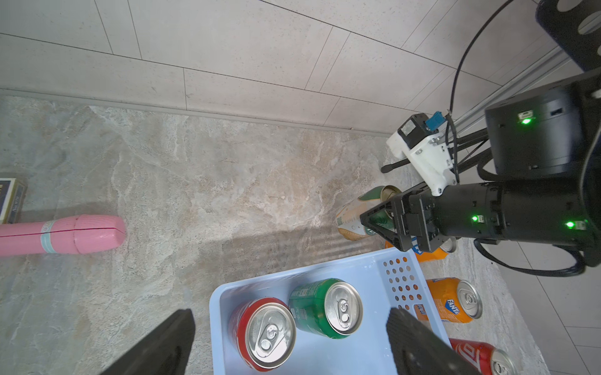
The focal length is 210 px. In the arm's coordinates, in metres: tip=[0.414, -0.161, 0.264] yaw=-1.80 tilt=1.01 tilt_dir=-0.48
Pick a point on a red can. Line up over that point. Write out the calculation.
Red can: pixel (261, 321)
Going straight down, the gripper lands at: (238, 316)
Gap right in the image ≈ 0.021 m
Gap up in the image ≈ -0.004 m
Image right, in the arm's axes = (cos(yaw), sin(yaw)) = (cos(-1.80), sin(-1.80)) = (-0.227, -0.974)
Image up, in the arm's axes = (-sin(yaw), cos(yaw)) = (0.974, -0.227)
Move = gap right × image right + gap up × image up = 0.021 × (-0.227, -0.974) + (-0.004) × (0.974, -0.227) = (-0.009, -0.020) m
Goal = tip + move = (0.414, -0.161) + (-0.009, -0.020) = (0.405, -0.181) m
Distance to move = √((-0.009)² + (-0.020)²) = 0.022 m
Lined up to begin with (within 0.02 m)? 0.022 ≥ 0.02, so no
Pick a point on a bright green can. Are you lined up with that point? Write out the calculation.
Bright green can: pixel (326, 306)
Going straight down, the gripper lands at: (238, 316)
Gap right in the image ≈ 0.095 m
Gap up in the image ≈ 0.009 m
Image right, in the arm's axes = (cos(yaw), sin(yaw)) = (cos(-1.80), sin(-1.80)) = (-0.227, -0.974)
Image up, in the arm's axes = (-sin(yaw), cos(yaw)) = (0.974, -0.227)
Move = gap right × image right + gap up × image up = 0.095 × (-0.227, -0.974) + 0.009 × (0.974, -0.227) = (-0.013, -0.095) m
Goal = tip + move = (0.414, -0.161) + (-0.013, -0.095) = (0.401, -0.256) m
Distance to move = √((-0.013)² + (-0.095)²) = 0.096 m
Lined up (within 0.02 m)? 0.096 ≥ 0.02, so no
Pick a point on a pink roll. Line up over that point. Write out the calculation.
Pink roll: pixel (84, 233)
Going straight down, the gripper lands at: (238, 316)
Gap right in the image ≈ -0.177 m
Gap up in the image ≈ 0.079 m
Image right, in the arm's axes = (cos(yaw), sin(yaw)) = (cos(-1.80), sin(-1.80)) = (-0.227, -0.974)
Image up, in the arm's axes = (-sin(yaw), cos(yaw)) = (0.974, -0.227)
Move = gap right × image right + gap up × image up = -0.177 × (-0.227, -0.974) + 0.079 × (0.974, -0.227) = (0.117, 0.154) m
Goal = tip + move = (0.414, -0.161) + (0.117, 0.154) = (0.531, -0.007) m
Distance to move = √(0.117² + 0.154²) = 0.193 m
Lined up to begin with (within 0.02 m)? 0.193 ≥ 0.02, so no
